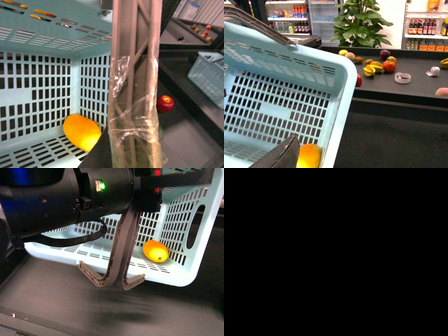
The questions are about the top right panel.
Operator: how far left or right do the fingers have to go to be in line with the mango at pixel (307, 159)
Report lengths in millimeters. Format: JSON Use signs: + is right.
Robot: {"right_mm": -116}
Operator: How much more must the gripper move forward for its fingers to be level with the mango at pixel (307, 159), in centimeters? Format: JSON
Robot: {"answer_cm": 20.4}
